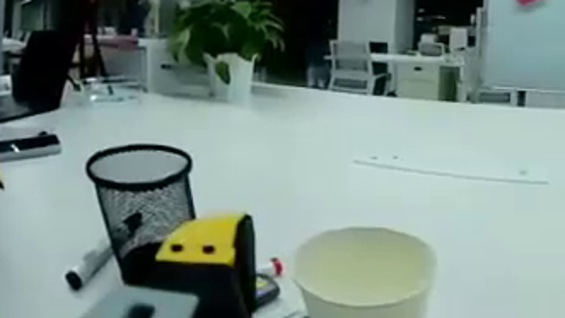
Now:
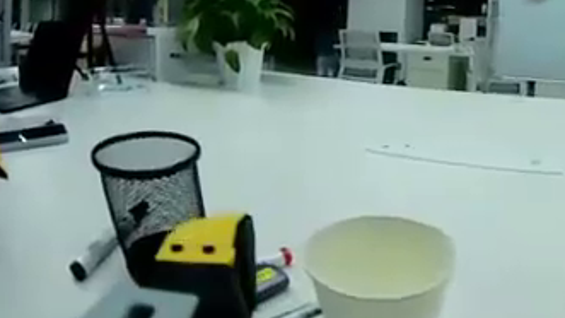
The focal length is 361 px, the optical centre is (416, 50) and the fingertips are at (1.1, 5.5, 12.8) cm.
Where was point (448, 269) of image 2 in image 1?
[429, 277]
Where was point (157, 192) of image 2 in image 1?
[151, 204]
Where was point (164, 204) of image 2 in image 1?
[158, 215]
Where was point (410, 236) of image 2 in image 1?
[395, 246]
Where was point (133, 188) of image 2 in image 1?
[127, 200]
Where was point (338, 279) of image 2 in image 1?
[326, 288]
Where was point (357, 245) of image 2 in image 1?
[344, 255]
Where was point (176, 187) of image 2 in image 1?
[169, 199]
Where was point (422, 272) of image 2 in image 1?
[406, 281]
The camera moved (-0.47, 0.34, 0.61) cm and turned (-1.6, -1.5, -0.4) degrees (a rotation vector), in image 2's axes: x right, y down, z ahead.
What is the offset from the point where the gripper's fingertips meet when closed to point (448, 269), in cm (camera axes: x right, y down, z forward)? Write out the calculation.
Same point in image 1: (429, 277)
Lens distortion: too large to triangulate
Depth by eye ≈ 14.3 cm
Right of the camera ≈ 1.4 cm
Down from the camera ≈ 10.0 cm
From the fingertips = (right, down, depth) - fingertips = (1.4, 10.0, 14.3) - (1.1, 5.5, 12.8) = (0.3, 4.5, 1.5) cm
Would the fingertips close on that exact spot? no
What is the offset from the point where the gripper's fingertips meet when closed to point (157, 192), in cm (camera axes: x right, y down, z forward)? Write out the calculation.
Same point in image 1: (151, 204)
Lens distortion: too large to triangulate
Depth by eye ≈ 17.0 cm
Right of the camera ≈ -16.2 cm
Down from the camera ≈ 8.9 cm
From the fingertips = (right, down, depth) - fingertips = (-16.2, 8.9, 17.0) - (1.1, 5.5, 12.8) = (-17.3, 3.4, 4.2) cm
Would the fingertips close on that exact spot? no
